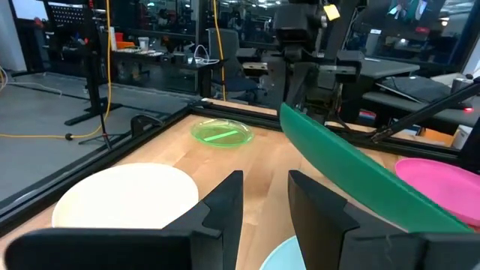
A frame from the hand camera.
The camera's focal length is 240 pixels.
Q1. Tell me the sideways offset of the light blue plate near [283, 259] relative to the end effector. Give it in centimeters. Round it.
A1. 4 centimeters to the right.

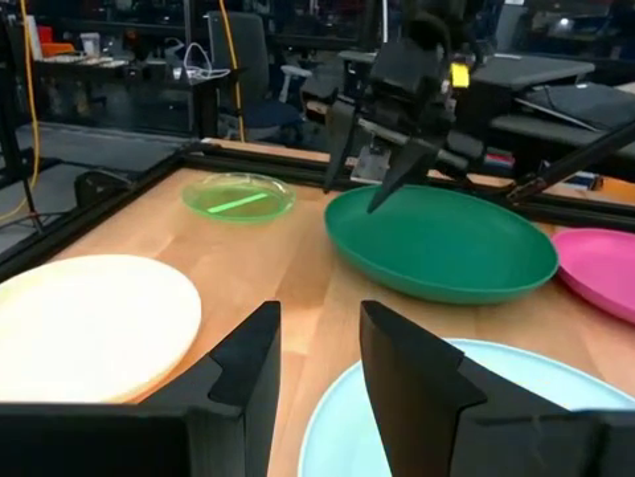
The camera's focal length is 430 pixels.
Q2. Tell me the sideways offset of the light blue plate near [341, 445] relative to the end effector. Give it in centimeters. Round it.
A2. 3 centimeters to the right.

